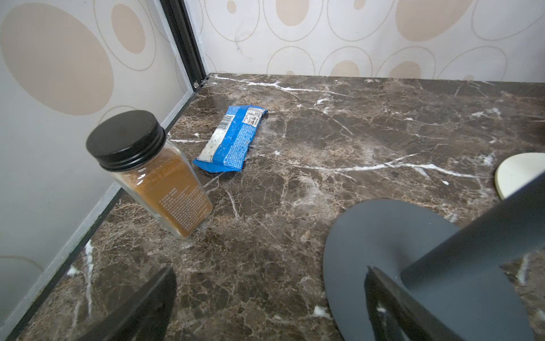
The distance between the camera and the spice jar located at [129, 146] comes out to 4.4 inches.
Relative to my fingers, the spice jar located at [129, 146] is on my left.
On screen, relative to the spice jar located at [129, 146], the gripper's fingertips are lower.
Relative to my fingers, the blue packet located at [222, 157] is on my left.
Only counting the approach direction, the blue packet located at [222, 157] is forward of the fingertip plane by 6.0 inches.
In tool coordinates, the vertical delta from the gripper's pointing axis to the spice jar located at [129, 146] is 1.9 inches up.
